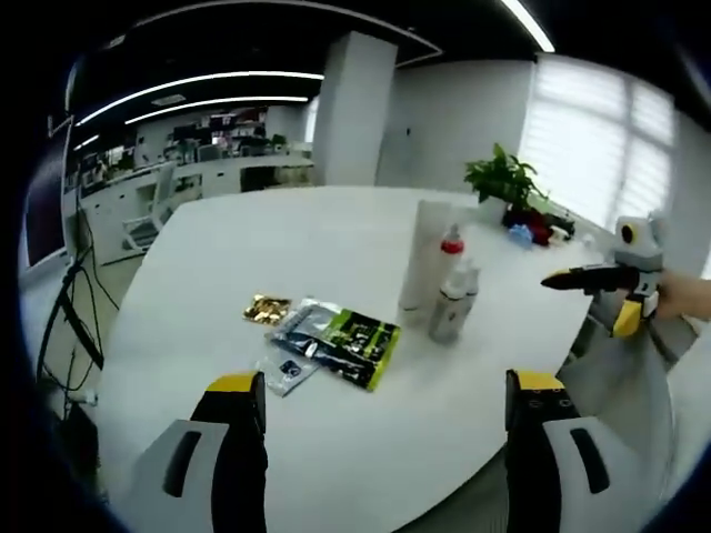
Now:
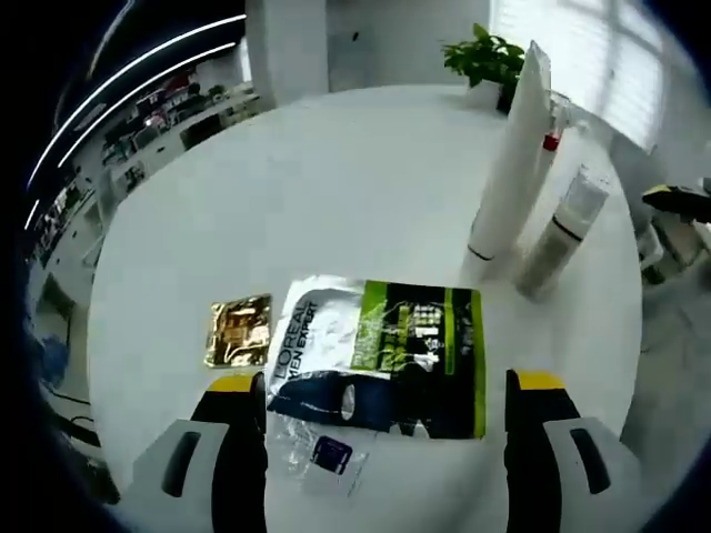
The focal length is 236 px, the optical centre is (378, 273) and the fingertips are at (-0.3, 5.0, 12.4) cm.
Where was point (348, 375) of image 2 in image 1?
[315, 339]
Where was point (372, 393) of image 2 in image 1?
[323, 349]
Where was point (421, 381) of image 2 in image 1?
[348, 353]
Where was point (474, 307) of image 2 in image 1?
[394, 334]
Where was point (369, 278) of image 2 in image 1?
[345, 307]
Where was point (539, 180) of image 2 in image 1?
[441, 269]
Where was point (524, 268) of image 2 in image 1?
[430, 320]
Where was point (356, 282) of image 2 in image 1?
[338, 307]
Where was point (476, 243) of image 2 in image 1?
[401, 301]
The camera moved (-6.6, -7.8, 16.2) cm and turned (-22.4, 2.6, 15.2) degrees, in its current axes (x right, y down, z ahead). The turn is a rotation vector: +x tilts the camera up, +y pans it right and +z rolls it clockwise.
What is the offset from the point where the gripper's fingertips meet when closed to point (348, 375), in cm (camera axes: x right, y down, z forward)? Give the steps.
In image 1: (315, 339)
Lens distortion: small
With the camera's turn undone = (315, 339) rotated by (22.4, -2.6, -15.2) degrees = (313, 261)
Shift in y = 261 − 375 = -114 px
Pixels from centre = 261 − 273 = -12 px
Depth = (focal length × move down − pixels from centre × move ahead) ÷ shift = (236 × (-7.8) − (-12) × 16.2) ÷ (-114) = (-1840.8 − (-194.4)) ÷ (-114) = -1646.4 ÷ (-114) = 14.4 cm
Right of the camera ≈ -2.0 cm
Down from the camera ≈ 6.7 cm
Offset = (right, down, depth) − fingertips = (-2.0, 6.7, 14.4) − (-0.3, 5.0, 12.4) = (-1.7, 1.7, 2.0) cm
Would the fingertips close on that exact spot? no
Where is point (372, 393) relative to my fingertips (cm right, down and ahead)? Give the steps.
In image 1: (323, 349)
Lens distortion: small
With the camera's turn undone = (323, 349) rotated by (22.4, -2.6, -15.2) degrees = (324, 268)
Shift in y = 268 − 393 = -125 px
Pixels from centre = 268 − 273 = -5 px
Depth = (focal length × move down − pixels from centre × move ahead) ÷ shift = (236 × (-7.8) − (-5) × 16.2) ÷ (-125) = (-1840.8 − (-81)) ÷ (-125) = -1759.8 ÷ (-125) = 14.1 cm
Right of the camera ≈ -0.4 cm
Down from the camera ≈ 7.9 cm
Offset = (right, down, depth) − fingertips = (-0.4, 7.9, 14.1) − (-0.3, 5.0, 12.4) = (-0.1, 2.9, 1.7) cm
Would the fingertips close on that exact spot? no
